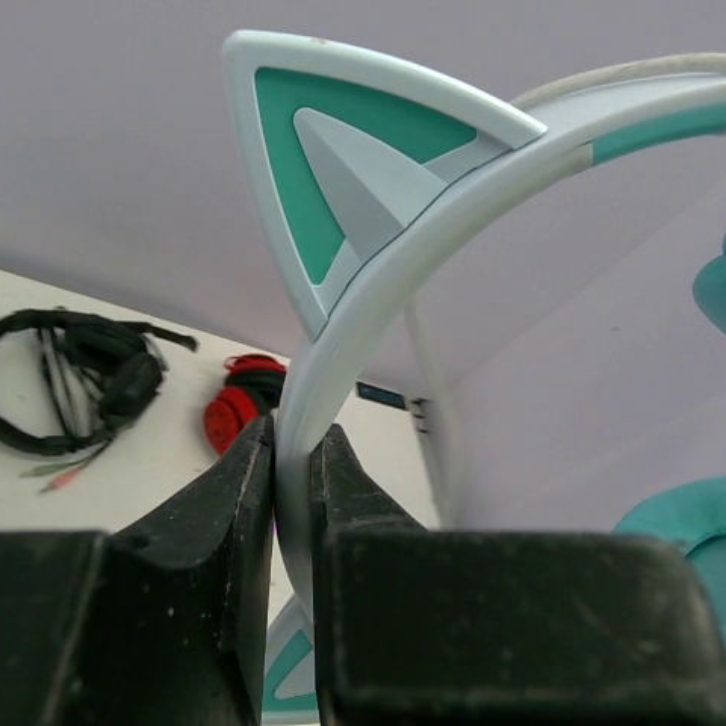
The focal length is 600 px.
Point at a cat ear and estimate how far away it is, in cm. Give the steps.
Pixel: (331, 167)
Edges: (247, 31), (415, 218)
Size in pixels = sqrt((415 - 247)^2 + (218 - 31)^2) = 251 px
Physical size ≈ 4.2 cm
Distance from the camera = focal length * physical size / size in pixels = 600 * 4.2 / 251 = 10.0 cm
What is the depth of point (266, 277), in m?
0.77
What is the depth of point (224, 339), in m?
0.84
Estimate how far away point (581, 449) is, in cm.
80.1
